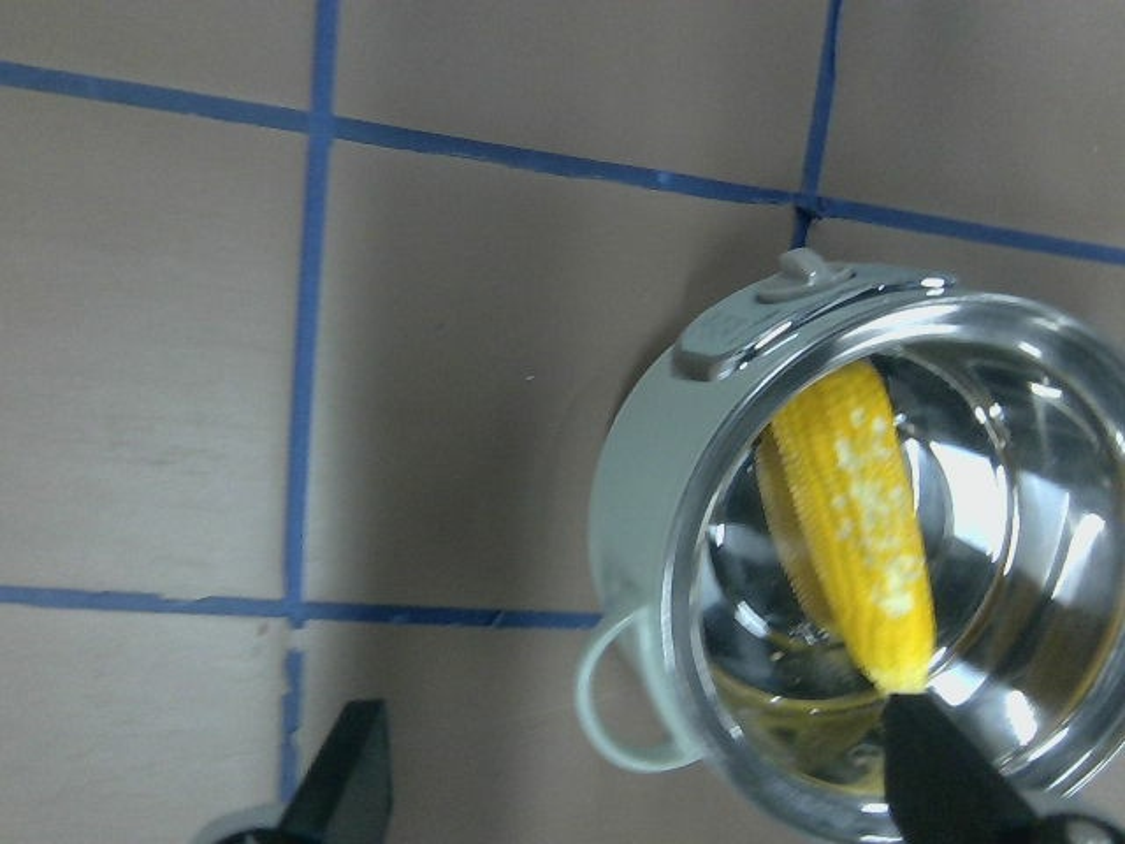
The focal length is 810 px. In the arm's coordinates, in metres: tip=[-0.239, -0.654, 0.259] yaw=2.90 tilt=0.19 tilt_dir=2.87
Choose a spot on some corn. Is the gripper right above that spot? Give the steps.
Corn: pixel (834, 482)
Spot straight below the gripper: (496, 478)
Gap right in the image ≈ 0.137 m
Gap up in the image ≈ 0.007 m
Image right, in the arm's axes = (cos(yaw), sin(yaw)) = (cos(2.90), sin(2.90)) = (-0.971, 0.239)
Image up, in the arm's axes = (-sin(yaw), cos(yaw)) = (-0.239, -0.971)
Move = gap right × image right + gap up × image up = 0.137 × (-0.971, 0.239) + 0.007 × (-0.239, -0.971) = (-0.135, 0.026) m
Goal = tip + move = (-0.239, -0.654) + (-0.135, 0.026) = (-0.374, -0.628) m
Length of the move = √((-0.135)² + 0.026²) = 0.137 m
Lined up (within 0.02 m)? 0.137 ≥ 0.02, so no
